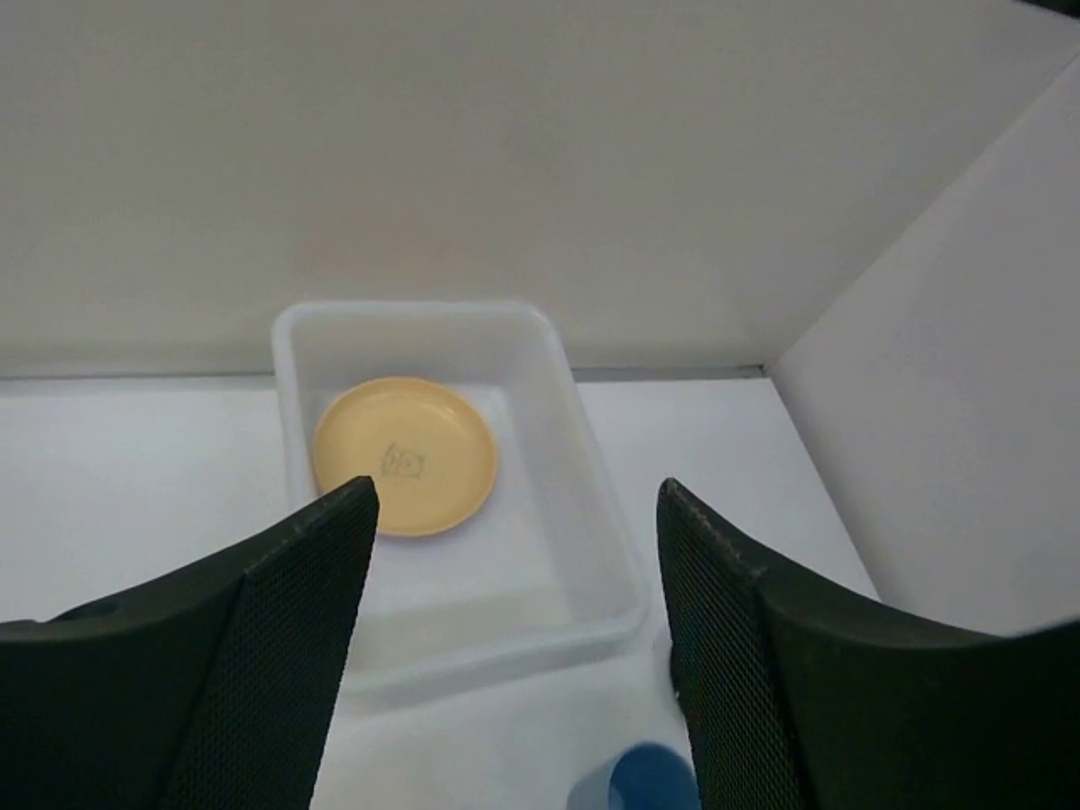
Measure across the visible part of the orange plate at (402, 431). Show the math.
Actual span ≈ 19.6 cm
Edges: (333, 404), (480, 505)
Span in the image = sqrt((480 - 333)^2 + (505 - 404)^2) = 178 px
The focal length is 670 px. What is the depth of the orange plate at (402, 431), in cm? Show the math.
Distance from the camera = focal length * actual span / span in the image = 670 * 19.6 / 178 = 73.8 cm
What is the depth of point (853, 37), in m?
0.565
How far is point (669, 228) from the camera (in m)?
0.721
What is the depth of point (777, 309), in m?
0.920
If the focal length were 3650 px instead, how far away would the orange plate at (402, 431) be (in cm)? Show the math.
Distance from the camera = focal length * actual span / span in the image = 3650 * 19.6 / 178 = 401.9 cm
